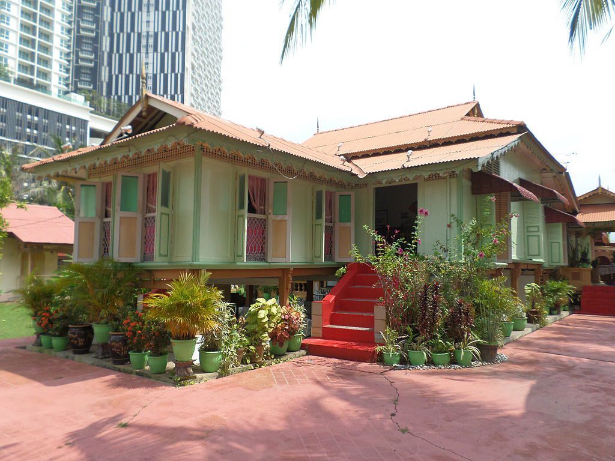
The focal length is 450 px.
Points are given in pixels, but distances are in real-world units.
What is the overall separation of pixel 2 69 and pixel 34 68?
16.0 metres

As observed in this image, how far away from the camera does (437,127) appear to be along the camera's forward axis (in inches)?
546

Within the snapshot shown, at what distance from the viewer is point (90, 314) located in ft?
28.5

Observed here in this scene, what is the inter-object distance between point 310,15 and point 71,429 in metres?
6.28

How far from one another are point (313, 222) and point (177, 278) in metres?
3.71

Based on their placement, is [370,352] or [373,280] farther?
[373,280]

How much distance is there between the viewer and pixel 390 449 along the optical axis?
4.33 metres

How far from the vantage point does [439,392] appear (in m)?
6.21

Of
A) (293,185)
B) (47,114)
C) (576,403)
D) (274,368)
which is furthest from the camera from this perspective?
(47,114)

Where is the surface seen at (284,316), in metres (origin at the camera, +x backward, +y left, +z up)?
(-8.31, 0.42, -1.58)

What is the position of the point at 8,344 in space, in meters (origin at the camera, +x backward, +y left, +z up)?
(-10.05, 6.68, -2.56)

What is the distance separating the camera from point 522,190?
10578 millimetres

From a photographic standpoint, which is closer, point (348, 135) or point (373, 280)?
point (373, 280)

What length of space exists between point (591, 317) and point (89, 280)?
16.0m

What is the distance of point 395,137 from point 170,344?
9.65 m

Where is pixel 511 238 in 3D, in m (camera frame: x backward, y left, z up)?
(-12.18, -5.52, -0.20)

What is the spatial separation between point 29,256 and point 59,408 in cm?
1752

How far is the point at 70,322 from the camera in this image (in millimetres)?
9008

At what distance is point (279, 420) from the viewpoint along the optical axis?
5098mm

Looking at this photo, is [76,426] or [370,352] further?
[370,352]

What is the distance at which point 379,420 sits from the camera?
5.12 meters

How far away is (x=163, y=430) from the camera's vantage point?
4.80 meters

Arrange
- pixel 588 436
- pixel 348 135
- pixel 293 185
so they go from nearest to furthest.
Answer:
pixel 588 436 < pixel 293 185 < pixel 348 135
